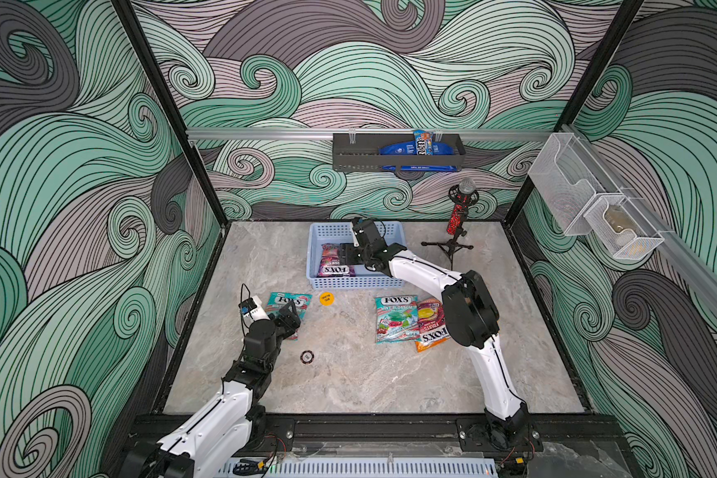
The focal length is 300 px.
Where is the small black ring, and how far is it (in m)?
(306, 357), 0.878 m
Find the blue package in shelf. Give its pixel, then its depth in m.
(404, 148), 0.949 m
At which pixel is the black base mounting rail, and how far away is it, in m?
(587, 438), 0.749 m
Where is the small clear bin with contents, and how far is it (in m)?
(614, 220), 0.689 m
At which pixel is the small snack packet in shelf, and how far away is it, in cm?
(424, 139), 92.7 cm
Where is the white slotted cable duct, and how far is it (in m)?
(230, 469), 0.707 m
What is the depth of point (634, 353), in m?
0.73
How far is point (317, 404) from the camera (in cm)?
79.8
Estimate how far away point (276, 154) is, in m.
1.05
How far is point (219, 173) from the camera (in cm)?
110.7
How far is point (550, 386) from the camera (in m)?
0.83
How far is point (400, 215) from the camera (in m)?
1.26
